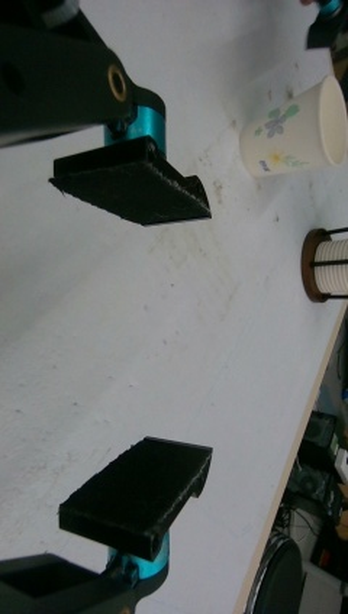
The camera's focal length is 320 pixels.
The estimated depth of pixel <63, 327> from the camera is 0.184 m.
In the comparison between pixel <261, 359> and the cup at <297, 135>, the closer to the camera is the cup at <297, 135>.
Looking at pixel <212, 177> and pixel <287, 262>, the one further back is pixel <287, 262>.
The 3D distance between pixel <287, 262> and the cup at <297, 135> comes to 0.158 m.
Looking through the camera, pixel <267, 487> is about 0.367 m away.
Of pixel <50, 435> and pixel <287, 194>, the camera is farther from pixel <287, 194>.
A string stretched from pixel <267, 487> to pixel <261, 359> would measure 0.153 m.
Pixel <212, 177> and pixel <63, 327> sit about 0.189 m from each other.
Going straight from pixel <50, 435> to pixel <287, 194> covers 0.368 m.
